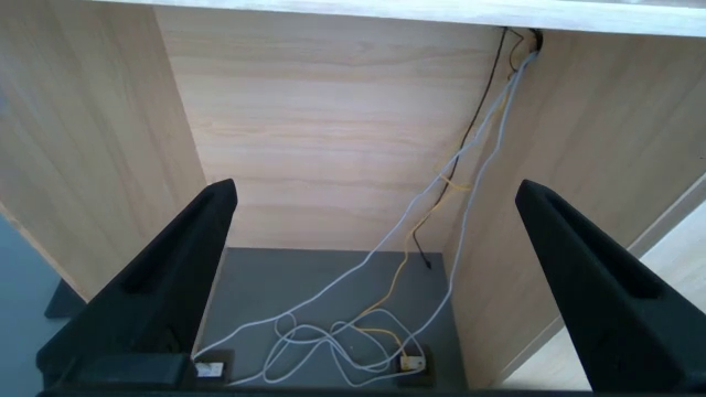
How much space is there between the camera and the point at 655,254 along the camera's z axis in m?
0.467

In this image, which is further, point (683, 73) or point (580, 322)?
point (683, 73)

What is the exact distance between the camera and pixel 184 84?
2.652ft

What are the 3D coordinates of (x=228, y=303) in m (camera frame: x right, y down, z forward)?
(-0.362, 0.276, 1.085)

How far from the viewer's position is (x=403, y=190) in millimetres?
1040

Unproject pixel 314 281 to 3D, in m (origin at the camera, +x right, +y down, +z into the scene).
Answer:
(-0.120, 0.224, 1.144)

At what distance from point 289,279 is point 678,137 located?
3.138ft

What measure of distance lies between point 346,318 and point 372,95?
2.036ft

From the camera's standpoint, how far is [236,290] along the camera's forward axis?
110.9 centimetres

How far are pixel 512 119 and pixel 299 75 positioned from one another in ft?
1.515

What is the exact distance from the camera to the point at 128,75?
63.9cm

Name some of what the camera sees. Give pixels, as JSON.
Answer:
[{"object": "cables", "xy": [364, 330]}]

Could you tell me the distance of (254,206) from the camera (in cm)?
108.4

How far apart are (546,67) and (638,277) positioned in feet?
2.360

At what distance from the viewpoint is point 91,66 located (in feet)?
1.801

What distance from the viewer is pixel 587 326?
9.5 cm

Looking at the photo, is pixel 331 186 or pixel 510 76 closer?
pixel 510 76
